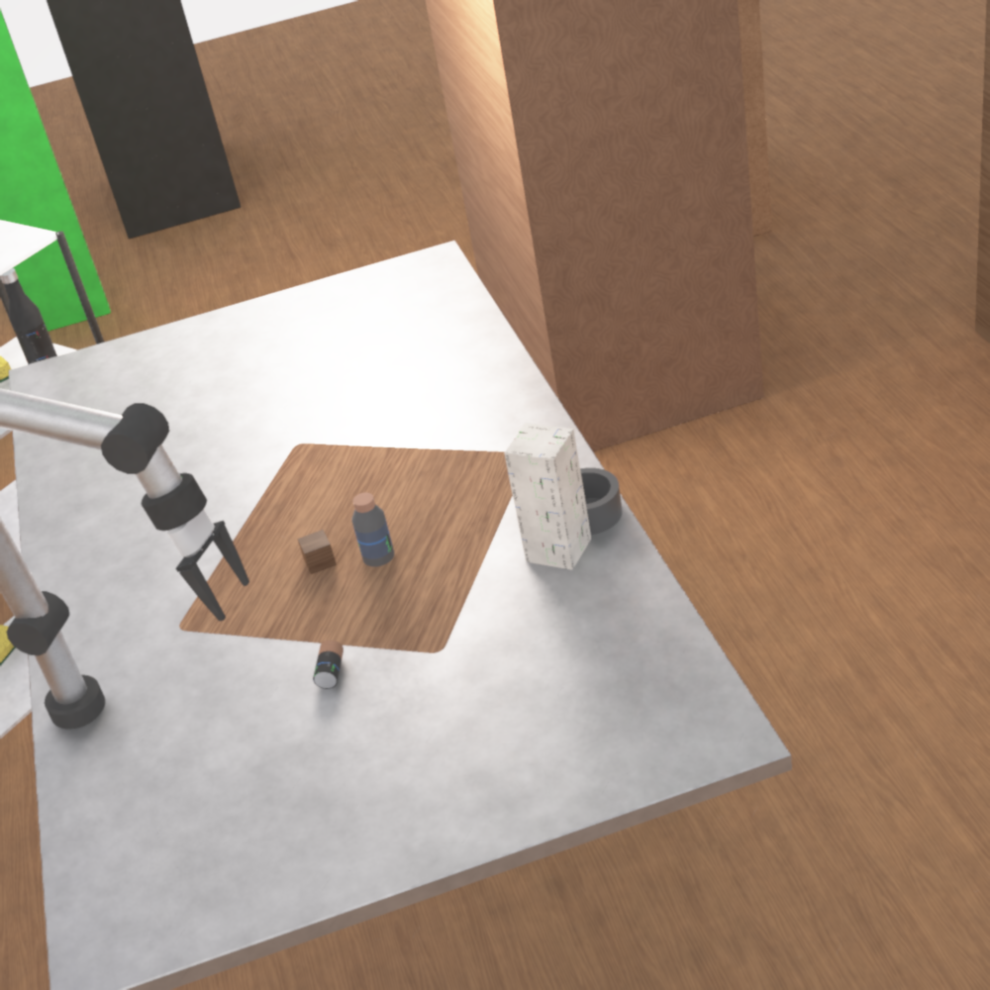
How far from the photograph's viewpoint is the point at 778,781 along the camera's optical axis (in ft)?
8.598

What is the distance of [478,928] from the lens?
8.133 feet

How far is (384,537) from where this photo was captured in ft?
7.154

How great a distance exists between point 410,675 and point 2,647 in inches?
60.27

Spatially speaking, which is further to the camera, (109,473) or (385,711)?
(109,473)

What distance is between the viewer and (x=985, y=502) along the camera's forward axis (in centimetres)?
311.7

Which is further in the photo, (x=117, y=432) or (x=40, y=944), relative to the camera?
(x=40, y=944)

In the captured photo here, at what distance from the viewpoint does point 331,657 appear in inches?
79.29

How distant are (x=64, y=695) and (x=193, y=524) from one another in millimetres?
390

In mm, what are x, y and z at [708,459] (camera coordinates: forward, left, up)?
(3386, -481, 79)

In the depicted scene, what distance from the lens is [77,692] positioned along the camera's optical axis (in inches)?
79.45

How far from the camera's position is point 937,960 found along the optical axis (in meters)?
2.294

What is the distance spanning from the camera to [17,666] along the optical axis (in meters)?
3.193

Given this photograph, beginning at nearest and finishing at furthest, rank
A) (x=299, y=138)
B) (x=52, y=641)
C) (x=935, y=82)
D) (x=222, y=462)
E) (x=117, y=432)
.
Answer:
(x=117, y=432)
(x=52, y=641)
(x=222, y=462)
(x=935, y=82)
(x=299, y=138)

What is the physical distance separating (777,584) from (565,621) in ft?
3.566

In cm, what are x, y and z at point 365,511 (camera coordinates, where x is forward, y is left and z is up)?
(215.2, 18.5, -2.3)

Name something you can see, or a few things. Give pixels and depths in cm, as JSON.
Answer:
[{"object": "bottle", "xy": [371, 531], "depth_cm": 216.2}, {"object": "box", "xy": [548, 495], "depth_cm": 205.2}]

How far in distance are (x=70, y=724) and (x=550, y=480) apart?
72.5 centimetres
